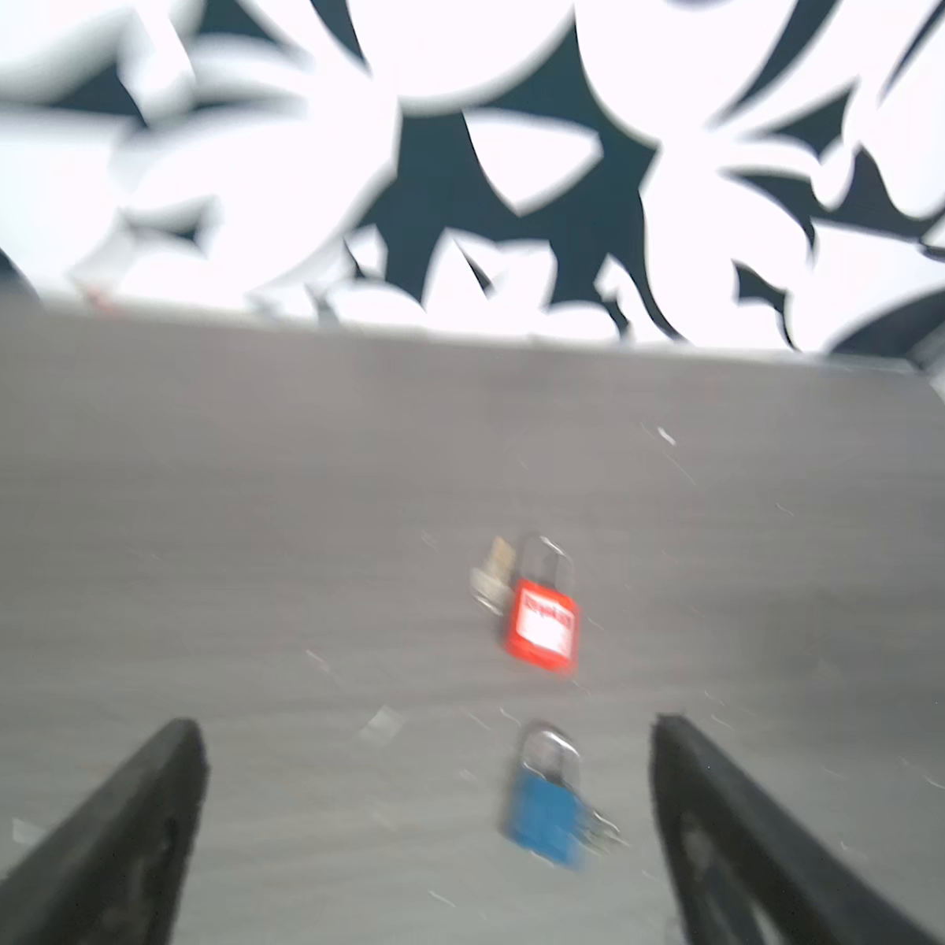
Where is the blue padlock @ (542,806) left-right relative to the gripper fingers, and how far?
73 millimeters to the right
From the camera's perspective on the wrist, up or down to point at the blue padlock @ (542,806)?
Down
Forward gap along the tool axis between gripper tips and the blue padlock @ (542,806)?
127 millimeters
